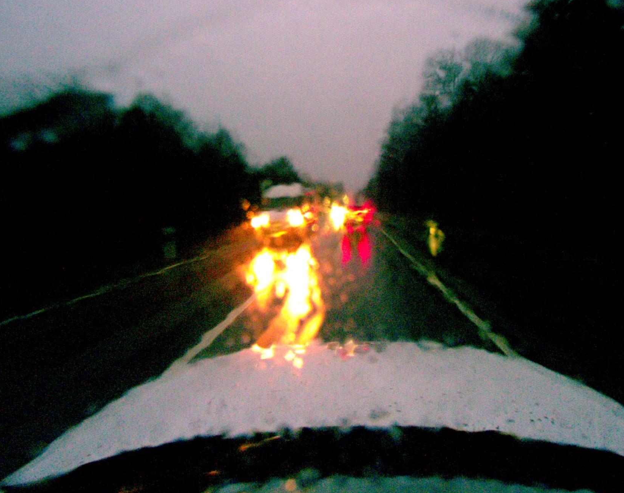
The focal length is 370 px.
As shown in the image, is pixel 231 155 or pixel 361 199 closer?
pixel 361 199

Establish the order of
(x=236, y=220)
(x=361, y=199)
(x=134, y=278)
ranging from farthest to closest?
(x=236, y=220) > (x=361, y=199) > (x=134, y=278)

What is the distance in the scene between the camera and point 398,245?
13242mm

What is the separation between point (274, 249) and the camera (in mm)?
17451

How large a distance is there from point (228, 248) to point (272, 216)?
312 cm

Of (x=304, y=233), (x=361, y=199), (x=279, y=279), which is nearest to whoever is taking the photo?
(x=279, y=279)

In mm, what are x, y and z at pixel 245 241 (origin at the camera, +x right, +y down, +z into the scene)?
(-3087, -286, 18010)

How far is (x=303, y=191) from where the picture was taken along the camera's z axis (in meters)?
18.7

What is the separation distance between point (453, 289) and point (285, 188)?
13562 mm

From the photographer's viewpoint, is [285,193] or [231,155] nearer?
[285,193]

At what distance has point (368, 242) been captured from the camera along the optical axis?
69.8ft

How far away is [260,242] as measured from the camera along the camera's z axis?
17.4 m

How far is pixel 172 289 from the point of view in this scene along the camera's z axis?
1227 cm

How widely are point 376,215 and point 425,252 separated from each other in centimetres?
985

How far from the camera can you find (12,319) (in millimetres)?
6345

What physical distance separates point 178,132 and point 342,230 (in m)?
12.1

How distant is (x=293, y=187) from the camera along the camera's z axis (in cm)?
1885

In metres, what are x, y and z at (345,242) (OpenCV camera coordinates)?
(1.96, -0.23, 21.41)

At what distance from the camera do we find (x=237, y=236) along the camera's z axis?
20105 millimetres

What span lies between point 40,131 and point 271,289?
55.8 ft

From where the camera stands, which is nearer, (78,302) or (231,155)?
(78,302)

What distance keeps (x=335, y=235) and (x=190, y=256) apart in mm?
9963

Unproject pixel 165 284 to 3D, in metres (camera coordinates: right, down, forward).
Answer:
(-4.46, 1.10, 12.14)
